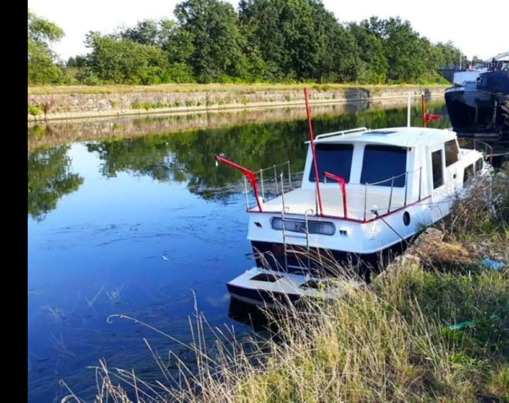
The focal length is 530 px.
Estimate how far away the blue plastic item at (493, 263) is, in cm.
673.8
